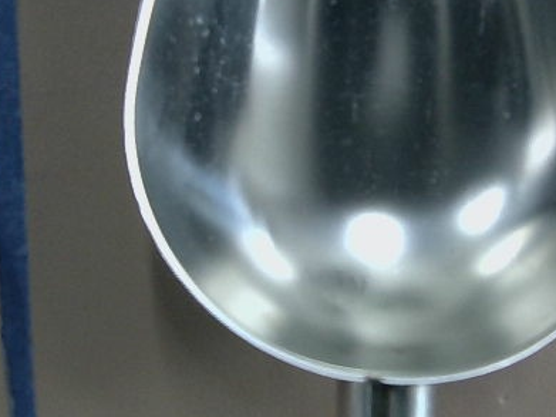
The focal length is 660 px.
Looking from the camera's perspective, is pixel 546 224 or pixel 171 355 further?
pixel 171 355

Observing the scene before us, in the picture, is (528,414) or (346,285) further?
(528,414)

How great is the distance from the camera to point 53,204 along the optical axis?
165 mm

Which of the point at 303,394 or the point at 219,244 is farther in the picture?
the point at 303,394

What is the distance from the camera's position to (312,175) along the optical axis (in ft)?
0.496

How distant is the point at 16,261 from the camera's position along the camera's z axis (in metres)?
0.167

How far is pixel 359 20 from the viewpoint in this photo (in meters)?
0.153

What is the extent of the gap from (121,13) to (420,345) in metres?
0.104

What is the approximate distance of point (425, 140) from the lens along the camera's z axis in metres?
0.151

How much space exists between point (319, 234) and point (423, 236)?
0.024 meters

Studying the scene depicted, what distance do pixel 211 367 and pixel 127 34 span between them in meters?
0.085

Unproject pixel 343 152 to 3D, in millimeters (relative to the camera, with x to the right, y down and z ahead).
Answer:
(15, -13, 152)

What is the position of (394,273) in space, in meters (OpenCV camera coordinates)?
(0.026, 0.015, 0.146)

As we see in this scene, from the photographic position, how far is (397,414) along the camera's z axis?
0.370ft

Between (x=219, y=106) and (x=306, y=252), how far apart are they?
0.038m

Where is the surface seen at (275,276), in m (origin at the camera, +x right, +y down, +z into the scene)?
(-0.001, 0.015, 0.144)

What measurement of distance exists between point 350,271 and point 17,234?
0.271 ft

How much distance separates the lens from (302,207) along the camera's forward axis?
0.492 feet

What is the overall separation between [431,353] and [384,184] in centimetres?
4.2

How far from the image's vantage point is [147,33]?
142mm

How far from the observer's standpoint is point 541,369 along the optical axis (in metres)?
0.167
